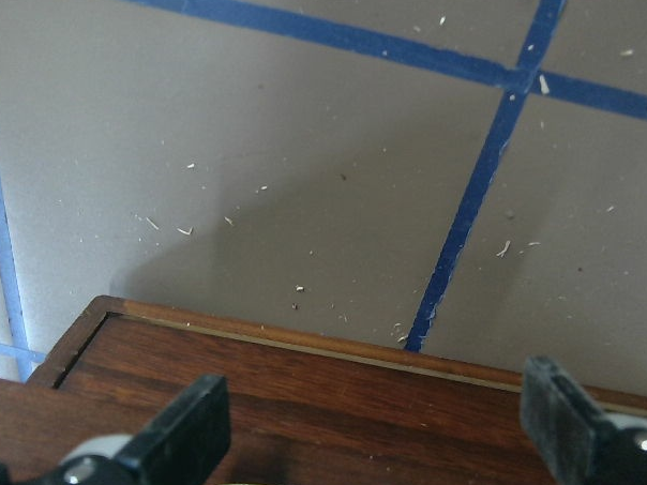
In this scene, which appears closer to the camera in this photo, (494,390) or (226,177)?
(226,177)

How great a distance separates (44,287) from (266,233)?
14.0 centimetres

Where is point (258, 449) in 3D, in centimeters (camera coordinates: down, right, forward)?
(9.0, -2.8, 21.9)

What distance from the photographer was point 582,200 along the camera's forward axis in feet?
0.749

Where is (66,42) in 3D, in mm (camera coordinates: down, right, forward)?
(-86, -110, 217)

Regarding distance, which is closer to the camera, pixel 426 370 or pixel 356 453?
pixel 356 453

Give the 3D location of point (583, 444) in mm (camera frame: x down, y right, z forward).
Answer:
(41, 53, 100)

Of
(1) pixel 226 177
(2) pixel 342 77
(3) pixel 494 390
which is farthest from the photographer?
(3) pixel 494 390

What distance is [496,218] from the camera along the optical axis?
0.238 metres

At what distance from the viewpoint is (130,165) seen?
244 mm

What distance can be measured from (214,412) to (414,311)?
0.520 feet

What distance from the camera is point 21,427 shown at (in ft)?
0.688

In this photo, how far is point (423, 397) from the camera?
0.260 m

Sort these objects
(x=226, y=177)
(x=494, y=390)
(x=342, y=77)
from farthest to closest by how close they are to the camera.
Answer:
1. (x=494, y=390)
2. (x=226, y=177)
3. (x=342, y=77)

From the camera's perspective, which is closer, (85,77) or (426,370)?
(85,77)

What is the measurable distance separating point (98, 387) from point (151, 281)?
0.066 metres

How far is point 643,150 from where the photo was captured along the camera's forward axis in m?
0.213

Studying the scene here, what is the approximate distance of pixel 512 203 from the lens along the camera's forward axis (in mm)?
233

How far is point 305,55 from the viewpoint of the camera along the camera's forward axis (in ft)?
0.683

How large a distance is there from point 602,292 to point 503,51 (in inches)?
5.33

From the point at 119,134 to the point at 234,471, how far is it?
16.0 cm

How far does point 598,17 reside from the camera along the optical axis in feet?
0.619

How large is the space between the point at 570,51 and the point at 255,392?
0.671 ft
